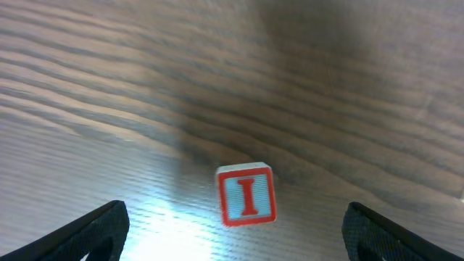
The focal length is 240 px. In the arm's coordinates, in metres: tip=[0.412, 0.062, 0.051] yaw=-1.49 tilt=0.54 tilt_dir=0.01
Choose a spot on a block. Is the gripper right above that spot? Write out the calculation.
Block: pixel (247, 199)
Spot straight below the gripper: (229, 199)
Offset right in the picture: about 0.009 m
Offset up in the picture: about -0.001 m
Picture right, in the arm's axes = (cos(yaw), sin(yaw)) = (cos(-1.49), sin(-1.49)) = (0.081, -0.997)
Picture up, in the arm's axes = (-sin(yaw), cos(yaw)) = (0.997, 0.081)
Move = offset right * picture right + offset up * picture up = 0.009 * (0.081, -0.997) + (-0.001) * (0.997, 0.081) = (0.000, -0.009) m
New position = tip + move = (0.412, 0.062) + (0.000, -0.009) = (0.412, 0.053) m
Distance to move = sqrt(0.000^2 + (-0.009)^2) = 0.009 m
Lined up (within 0.02 m)? 0.009 < 0.02, so yes
